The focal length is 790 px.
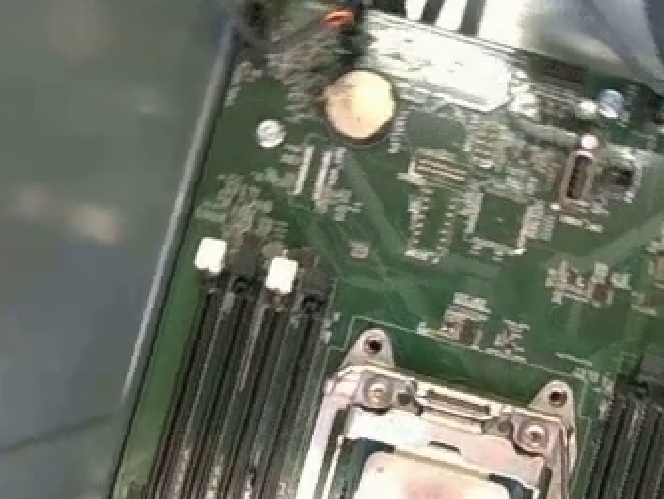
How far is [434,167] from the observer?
234 millimetres

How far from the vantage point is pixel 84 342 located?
18.9 cm

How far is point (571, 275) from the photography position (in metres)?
0.228

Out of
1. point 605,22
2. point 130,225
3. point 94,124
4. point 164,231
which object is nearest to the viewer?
point 94,124

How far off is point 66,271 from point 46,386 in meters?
0.026

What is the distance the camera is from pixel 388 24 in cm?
23.9

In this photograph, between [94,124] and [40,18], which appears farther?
[94,124]

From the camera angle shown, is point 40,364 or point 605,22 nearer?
point 40,364

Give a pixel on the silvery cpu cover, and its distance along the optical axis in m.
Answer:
(346,430), 0.221 m

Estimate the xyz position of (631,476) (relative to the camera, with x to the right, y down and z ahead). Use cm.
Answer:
(8.7, 6.5, 21.9)

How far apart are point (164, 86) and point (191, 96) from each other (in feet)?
0.082

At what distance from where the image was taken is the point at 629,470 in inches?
8.62

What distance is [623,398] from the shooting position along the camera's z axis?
221mm

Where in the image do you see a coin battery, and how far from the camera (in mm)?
(358, 102), 231 mm

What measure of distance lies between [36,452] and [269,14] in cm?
13.8

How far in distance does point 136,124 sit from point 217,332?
71 mm

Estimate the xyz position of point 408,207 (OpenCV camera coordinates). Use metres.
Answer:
(0.023, -0.012, 0.233)

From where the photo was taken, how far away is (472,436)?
0.718ft

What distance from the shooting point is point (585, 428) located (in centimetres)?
22.3
